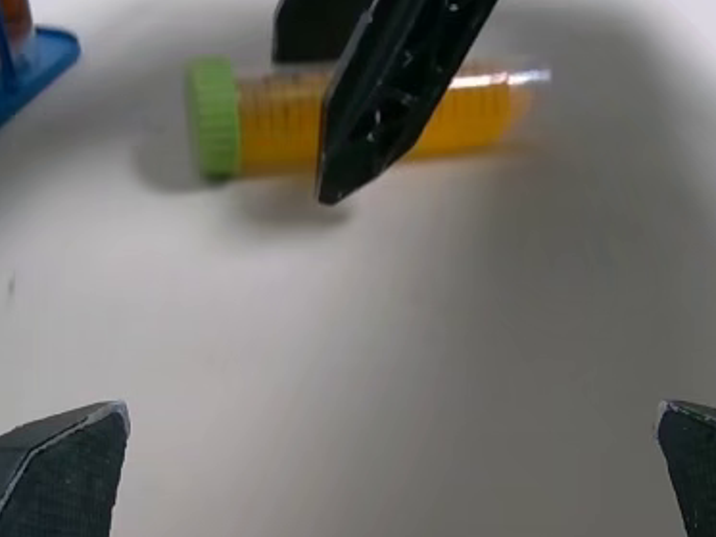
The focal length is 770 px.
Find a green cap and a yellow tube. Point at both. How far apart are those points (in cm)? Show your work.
Green cap: pixel (210, 77), depth ≈ 21.8 cm
Yellow tube: pixel (256, 125), depth ≈ 22.4 cm
Offset across the image ≈ 1.8 cm
Depth offset = 22.4 - 21.8 = 0.6 cm
Straight-line distance = sqrt(offset across the image^2 + depth offset^2) = sqrt(1.8^2 + 0.6^2) = 1.9 cm
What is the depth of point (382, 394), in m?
0.169
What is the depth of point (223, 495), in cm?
14.8
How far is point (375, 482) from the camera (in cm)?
15.1
